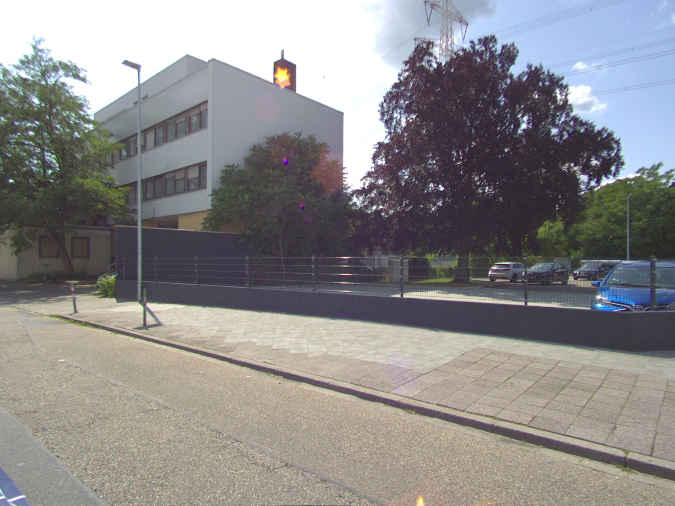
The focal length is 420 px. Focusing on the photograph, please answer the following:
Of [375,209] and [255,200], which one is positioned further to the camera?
[375,209]

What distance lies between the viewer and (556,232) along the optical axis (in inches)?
2056

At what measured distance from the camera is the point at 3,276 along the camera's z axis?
1162 inches

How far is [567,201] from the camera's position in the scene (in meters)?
26.9

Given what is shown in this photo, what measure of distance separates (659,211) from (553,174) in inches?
2043

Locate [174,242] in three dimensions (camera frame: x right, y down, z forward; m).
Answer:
(-7.29, -0.45, 18.40)

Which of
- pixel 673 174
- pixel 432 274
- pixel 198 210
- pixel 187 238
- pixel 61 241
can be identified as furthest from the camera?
pixel 673 174

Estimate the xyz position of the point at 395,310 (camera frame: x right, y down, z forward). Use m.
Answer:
(1.24, 1.22, 9.22)

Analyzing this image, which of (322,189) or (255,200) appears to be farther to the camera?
(322,189)

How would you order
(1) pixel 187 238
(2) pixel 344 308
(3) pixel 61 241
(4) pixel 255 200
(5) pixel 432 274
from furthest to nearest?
1. (5) pixel 432 274
2. (3) pixel 61 241
3. (4) pixel 255 200
4. (1) pixel 187 238
5. (2) pixel 344 308

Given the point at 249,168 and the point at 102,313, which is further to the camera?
the point at 249,168

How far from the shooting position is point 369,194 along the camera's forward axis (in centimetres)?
2529

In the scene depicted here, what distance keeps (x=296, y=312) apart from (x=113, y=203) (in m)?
20.8

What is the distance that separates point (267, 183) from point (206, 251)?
16.2 ft

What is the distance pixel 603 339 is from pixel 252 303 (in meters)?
8.27

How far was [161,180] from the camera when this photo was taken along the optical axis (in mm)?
26743

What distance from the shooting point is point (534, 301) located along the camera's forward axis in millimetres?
17354

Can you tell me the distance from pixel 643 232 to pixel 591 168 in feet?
175

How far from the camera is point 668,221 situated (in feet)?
197

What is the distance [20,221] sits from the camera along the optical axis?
22.2 metres

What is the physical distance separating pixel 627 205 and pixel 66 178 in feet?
235

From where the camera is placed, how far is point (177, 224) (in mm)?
30083

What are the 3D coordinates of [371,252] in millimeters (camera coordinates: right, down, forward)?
(2087, -38, 26765)
